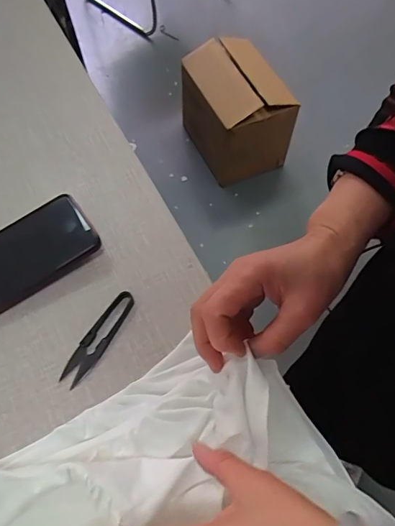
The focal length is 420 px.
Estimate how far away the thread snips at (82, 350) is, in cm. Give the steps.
Edge pixels: (128, 291), (60, 381)
Real size ≈ 10.5 cm
Size in the image = √((128 − 60)² + (381 − 291)²) = 113 px
Distance = focal length × real size ÷ size in the image = 420 × 10.5 ÷ 113 = 39.0 cm
